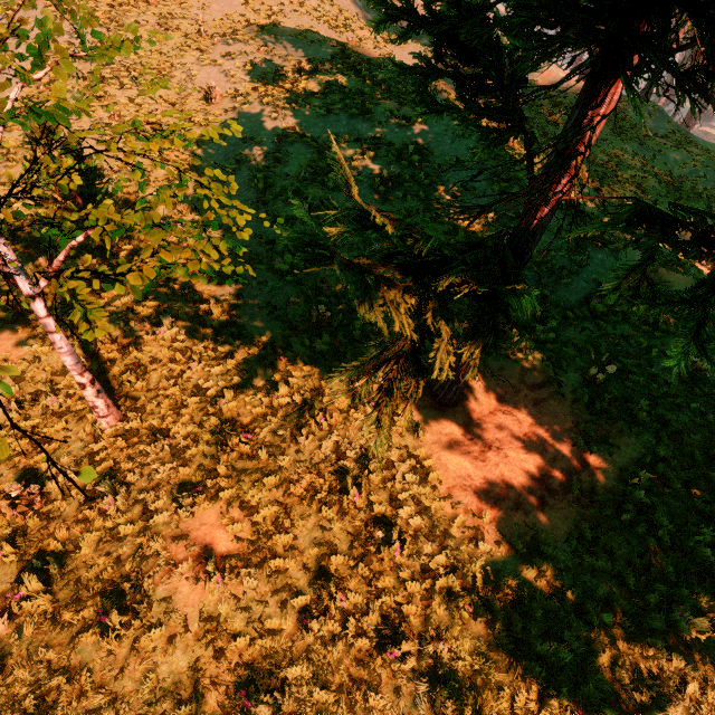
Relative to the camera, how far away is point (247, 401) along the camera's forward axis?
7.81 m

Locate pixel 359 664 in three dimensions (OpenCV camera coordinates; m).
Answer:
(0.02, 4.32, 5.04)

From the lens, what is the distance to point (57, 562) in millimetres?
5598

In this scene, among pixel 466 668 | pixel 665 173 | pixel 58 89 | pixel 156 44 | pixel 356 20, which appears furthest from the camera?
pixel 356 20

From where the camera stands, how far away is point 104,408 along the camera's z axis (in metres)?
7.13

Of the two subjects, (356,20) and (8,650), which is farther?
(356,20)

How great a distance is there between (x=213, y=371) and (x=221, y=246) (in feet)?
14.3

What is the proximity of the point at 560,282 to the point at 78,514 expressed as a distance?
1228cm

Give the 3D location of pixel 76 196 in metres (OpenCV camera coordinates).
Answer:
(-6.90, -3.96, 8.77)

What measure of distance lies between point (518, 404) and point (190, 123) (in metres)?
15.7

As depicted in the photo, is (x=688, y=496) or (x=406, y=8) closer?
(x=406, y=8)

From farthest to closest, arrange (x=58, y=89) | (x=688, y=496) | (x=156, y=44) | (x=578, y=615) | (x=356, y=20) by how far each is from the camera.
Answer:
1. (x=356, y=20)
2. (x=156, y=44)
3. (x=688, y=496)
4. (x=578, y=615)
5. (x=58, y=89)

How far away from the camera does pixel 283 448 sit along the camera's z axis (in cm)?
693

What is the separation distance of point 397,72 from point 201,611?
8.39 metres

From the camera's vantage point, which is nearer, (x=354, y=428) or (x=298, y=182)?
(x=354, y=428)

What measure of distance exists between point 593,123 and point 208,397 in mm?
7960

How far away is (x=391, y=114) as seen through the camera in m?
13.7

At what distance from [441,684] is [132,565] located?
15.9ft

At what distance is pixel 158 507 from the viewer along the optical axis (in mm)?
6273

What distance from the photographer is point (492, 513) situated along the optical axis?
20.9 feet

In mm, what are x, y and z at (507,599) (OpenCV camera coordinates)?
(2292, 3689, 5453)

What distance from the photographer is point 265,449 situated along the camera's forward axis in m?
6.84

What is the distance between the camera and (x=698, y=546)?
20.3 ft
